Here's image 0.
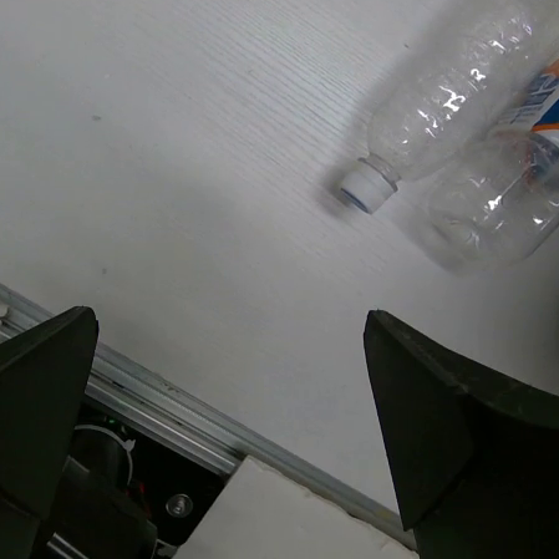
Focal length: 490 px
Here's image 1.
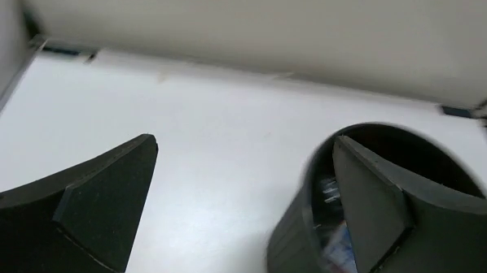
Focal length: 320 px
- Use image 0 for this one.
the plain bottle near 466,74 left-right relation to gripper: right
